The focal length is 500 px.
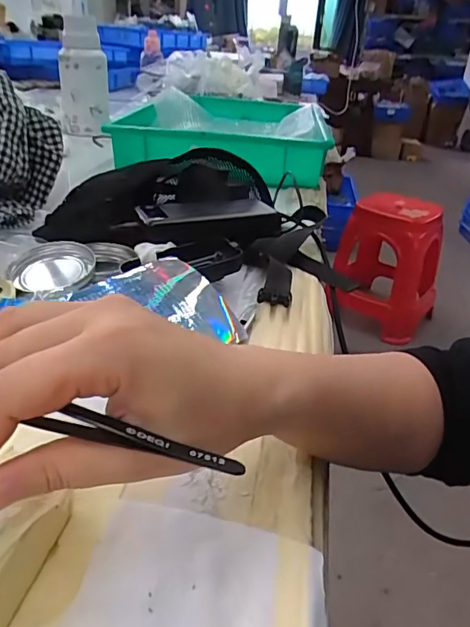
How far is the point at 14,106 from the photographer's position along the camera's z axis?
1.861ft

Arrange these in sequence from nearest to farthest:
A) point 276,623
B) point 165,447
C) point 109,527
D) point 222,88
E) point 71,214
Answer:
1. point 165,447
2. point 276,623
3. point 109,527
4. point 71,214
5. point 222,88

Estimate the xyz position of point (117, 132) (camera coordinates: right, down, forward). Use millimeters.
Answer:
(-178, -275, 764)

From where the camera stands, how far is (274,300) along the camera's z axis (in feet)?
1.45

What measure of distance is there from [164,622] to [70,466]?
8.3cm

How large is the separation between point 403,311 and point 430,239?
0.28m

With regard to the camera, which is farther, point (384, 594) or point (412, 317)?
point (412, 317)

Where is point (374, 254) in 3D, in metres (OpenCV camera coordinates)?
(0.574, -0.245, 2.073)

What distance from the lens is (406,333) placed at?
189.8 centimetres

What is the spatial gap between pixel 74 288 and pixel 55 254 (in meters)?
0.08

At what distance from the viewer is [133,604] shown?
0.22m

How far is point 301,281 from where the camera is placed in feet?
1.66

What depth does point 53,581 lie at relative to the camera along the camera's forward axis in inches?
8.72

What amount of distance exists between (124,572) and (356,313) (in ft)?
5.41

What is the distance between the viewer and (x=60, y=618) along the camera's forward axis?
0.686 feet

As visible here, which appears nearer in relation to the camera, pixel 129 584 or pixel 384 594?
pixel 129 584

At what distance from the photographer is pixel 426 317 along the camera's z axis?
1.96 meters

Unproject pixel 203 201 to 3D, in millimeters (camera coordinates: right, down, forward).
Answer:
(-36, -128, 575)

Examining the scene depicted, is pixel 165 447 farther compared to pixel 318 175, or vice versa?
pixel 318 175

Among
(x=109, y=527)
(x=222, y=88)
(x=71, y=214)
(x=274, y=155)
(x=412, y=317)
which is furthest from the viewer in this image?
(x=412, y=317)

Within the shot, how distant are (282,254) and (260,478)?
28.4 cm

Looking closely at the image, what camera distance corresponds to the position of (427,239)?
1.83 meters

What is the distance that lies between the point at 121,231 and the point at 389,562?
94.8 centimetres
